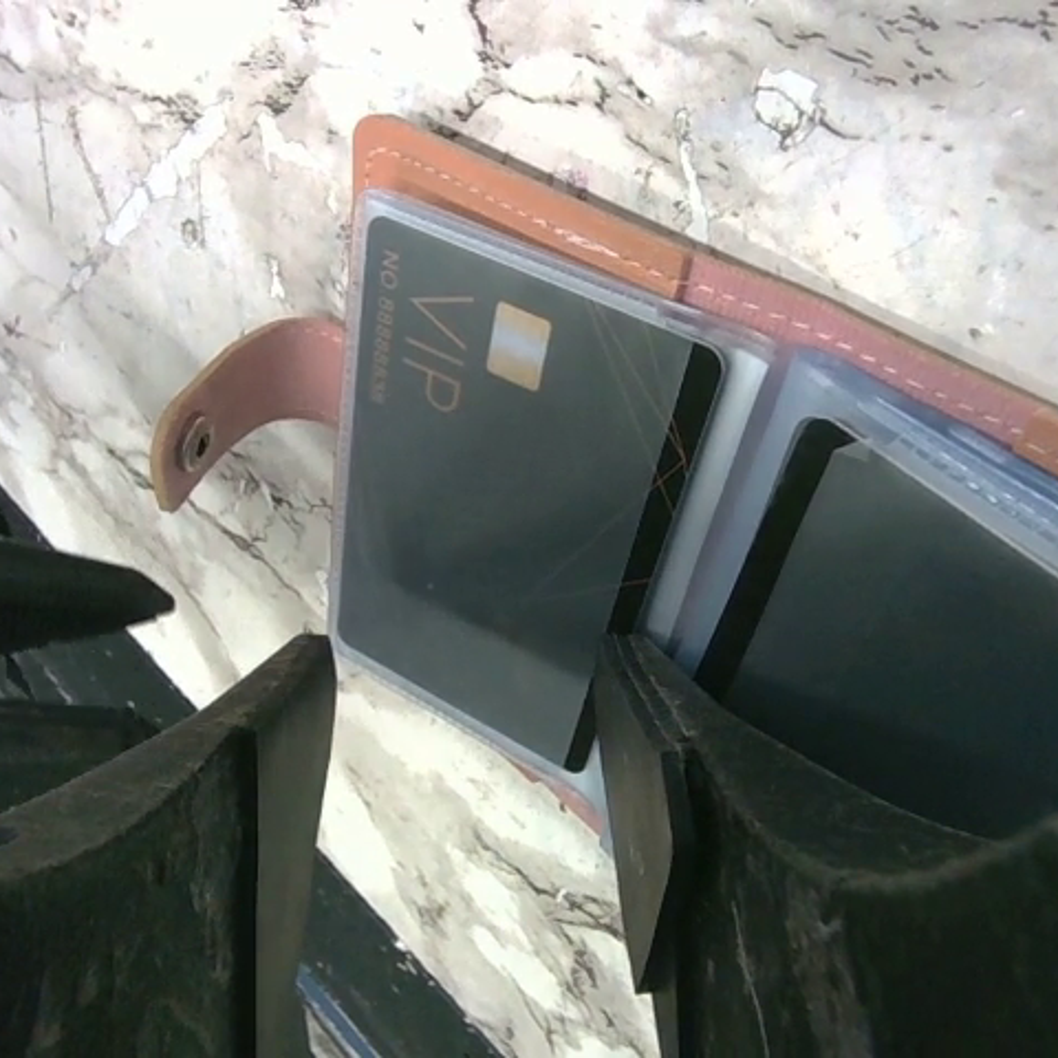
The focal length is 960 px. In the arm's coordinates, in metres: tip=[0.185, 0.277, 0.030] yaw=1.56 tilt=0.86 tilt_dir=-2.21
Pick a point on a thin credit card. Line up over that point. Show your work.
Thin credit card: pixel (534, 397)
Going straight down, the gripper lands at: (510, 630)
Offset right in the picture ≈ 0.007 m
Offset up in the picture ≈ 0.040 m
Picture right, in the arm's axes = (cos(yaw), sin(yaw)) = (cos(1.56), sin(1.56)) = (0.011, 1.000)
Picture up, in the arm's axes = (-sin(yaw), cos(yaw)) = (-1.000, 0.011)
Move = offset right × picture right + offset up × picture up = 0.007 × (0.011, 1.000) + 0.040 × (-1.000, 0.011) = (-0.040, 0.007) m
New position = tip + move = (0.185, 0.277) + (-0.040, 0.007) = (0.145, 0.284) m
Length of the move = √((-0.040)² + 0.007²) = 0.041 m
Lined up already (within 0.02 m)? 0.041 ≥ 0.02, so no
